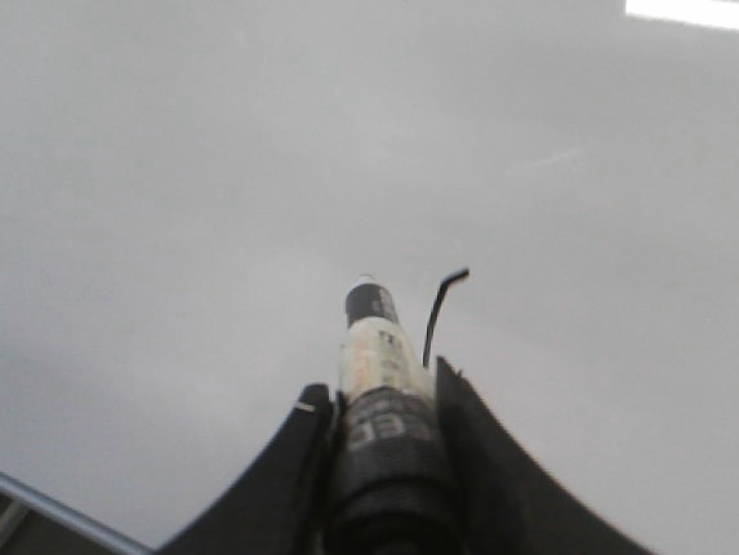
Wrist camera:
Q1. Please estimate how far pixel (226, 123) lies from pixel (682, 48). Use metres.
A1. That's roughly 0.213 m.

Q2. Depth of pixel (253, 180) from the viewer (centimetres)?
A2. Roughly 33.3 cm from the viewpoint.

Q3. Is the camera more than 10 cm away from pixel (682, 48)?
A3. yep

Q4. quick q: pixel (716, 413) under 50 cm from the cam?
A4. yep

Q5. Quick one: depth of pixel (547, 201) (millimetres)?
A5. 276 mm.

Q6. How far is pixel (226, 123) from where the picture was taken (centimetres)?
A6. Depth: 32.9 cm.

